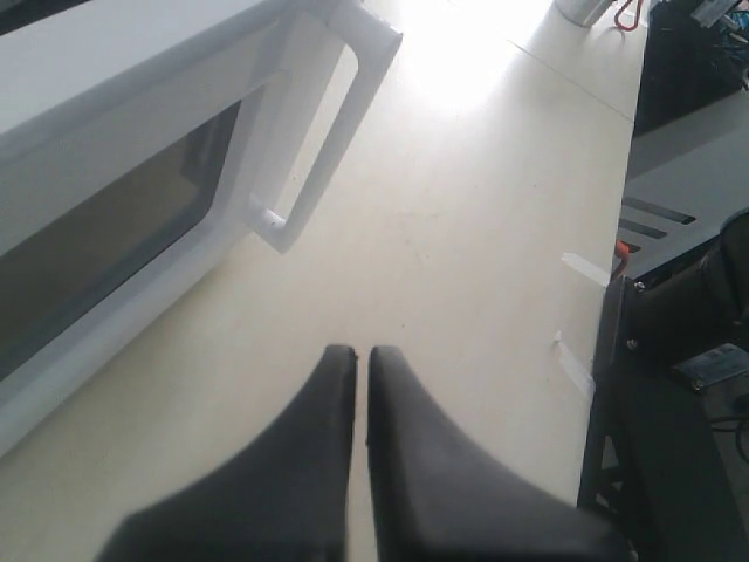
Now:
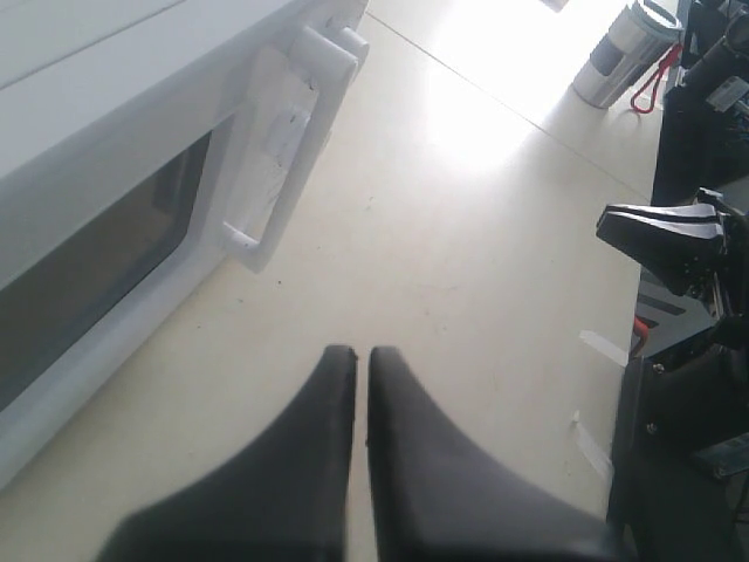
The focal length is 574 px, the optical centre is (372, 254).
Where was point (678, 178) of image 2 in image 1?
[662, 99]
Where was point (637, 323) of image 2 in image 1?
[618, 245]
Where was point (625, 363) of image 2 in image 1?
[606, 283]
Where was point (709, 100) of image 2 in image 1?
[694, 15]
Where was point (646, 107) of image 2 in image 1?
[630, 24]
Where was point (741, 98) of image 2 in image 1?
[727, 13]
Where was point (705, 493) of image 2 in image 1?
[683, 404]
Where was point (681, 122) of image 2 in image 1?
[666, 40]
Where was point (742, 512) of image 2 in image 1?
[719, 420]
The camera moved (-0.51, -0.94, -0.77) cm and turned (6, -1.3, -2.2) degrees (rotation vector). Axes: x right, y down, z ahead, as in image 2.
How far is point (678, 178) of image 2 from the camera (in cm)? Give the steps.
In image 1: (662, 99)
Lens distortion: small
Corrected for the turn = (662, 99) rotated by (-6, 1.3, 2.2) degrees = (677, 172)
Parallax in y = 172 - 178 = -6 px, too small to triangulate
Estimated depth ≈ 113.0 cm
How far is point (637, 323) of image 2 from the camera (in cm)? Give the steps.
In image 1: (618, 245)
Lens distortion: small
Corrected for the turn = (618, 245) rotated by (-6, 1.3, 2.2) degrees = (634, 315)
Parallax in y = 315 - 323 = -8 px, too small to triangulate
Estimated depth ≈ 64.8 cm
